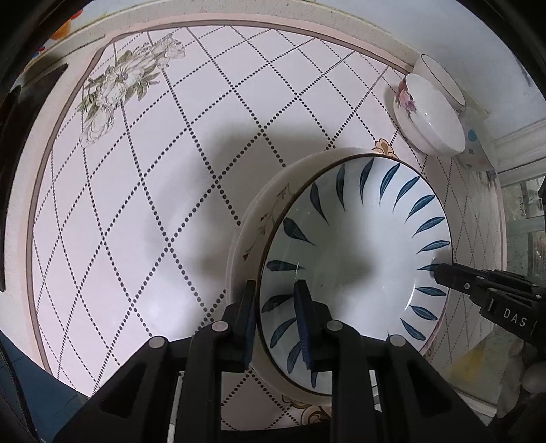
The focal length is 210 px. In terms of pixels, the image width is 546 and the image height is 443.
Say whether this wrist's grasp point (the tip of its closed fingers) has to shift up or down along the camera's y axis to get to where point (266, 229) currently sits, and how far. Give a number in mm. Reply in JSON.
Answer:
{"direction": "up", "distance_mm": 36}

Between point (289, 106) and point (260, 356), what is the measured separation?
0.697ft

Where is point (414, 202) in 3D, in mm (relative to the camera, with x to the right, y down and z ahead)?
(115, -23, 143)

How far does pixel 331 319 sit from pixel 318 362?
0.071ft

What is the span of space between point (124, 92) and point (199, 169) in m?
0.153

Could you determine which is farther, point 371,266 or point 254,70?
point 254,70

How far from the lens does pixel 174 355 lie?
0.206 feet

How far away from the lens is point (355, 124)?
0.641 ft

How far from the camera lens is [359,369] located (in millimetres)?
52

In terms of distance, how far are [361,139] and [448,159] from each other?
18.6cm

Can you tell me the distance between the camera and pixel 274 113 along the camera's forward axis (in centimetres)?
17.8

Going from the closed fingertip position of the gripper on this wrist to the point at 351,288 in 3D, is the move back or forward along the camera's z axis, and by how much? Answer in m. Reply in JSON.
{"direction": "forward", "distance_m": 0.026}

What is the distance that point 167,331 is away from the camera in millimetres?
141

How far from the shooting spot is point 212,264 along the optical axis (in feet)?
0.508

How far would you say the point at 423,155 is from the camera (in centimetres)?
21.4

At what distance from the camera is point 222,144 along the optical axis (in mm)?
165

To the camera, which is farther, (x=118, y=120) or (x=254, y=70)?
(x=254, y=70)

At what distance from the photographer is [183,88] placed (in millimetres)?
164

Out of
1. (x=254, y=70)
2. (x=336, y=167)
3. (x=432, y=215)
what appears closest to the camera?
(x=336, y=167)

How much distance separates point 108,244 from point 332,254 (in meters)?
0.184

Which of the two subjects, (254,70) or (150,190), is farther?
(254,70)

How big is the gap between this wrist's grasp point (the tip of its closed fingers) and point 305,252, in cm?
2.9

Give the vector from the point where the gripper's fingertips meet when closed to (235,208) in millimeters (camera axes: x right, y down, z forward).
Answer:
(-31, -53, 32)

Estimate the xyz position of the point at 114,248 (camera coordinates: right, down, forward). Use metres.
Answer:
(-0.136, 0.014, 0.139)

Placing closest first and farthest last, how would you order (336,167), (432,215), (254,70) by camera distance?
1. (336,167)
2. (432,215)
3. (254,70)

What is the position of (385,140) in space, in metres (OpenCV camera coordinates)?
(0.128, -0.105, 0.202)

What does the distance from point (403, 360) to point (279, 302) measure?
3.06 inches
